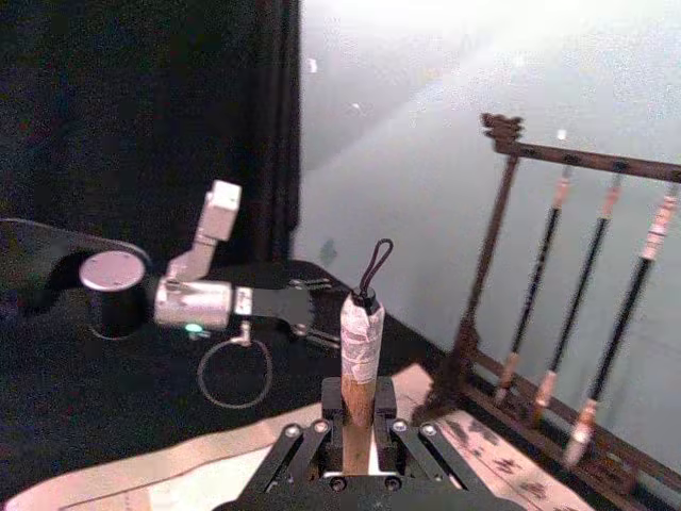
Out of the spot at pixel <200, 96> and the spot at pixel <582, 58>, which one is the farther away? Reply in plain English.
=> The spot at pixel <200, 96>, by depth.
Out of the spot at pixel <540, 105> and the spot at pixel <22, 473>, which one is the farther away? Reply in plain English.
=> The spot at pixel <540, 105>, by depth.
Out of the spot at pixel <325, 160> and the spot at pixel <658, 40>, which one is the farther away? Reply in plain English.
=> The spot at pixel <325, 160>, by depth.
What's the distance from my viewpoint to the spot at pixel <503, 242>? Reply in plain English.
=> 0.594 metres, roughly.
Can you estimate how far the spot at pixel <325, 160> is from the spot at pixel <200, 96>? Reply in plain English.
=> That's roughly 0.309 metres.
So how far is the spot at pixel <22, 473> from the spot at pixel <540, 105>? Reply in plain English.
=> Close to 0.696 metres.
